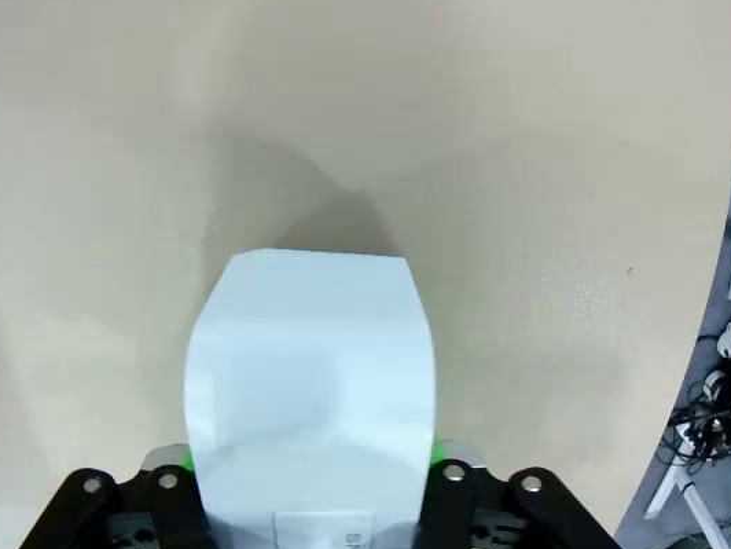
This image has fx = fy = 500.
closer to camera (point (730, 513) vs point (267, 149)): Point (267, 149).
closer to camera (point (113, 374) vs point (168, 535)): Point (168, 535).
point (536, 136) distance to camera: 5.3 inches.
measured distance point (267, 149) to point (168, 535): 4.0 inches.
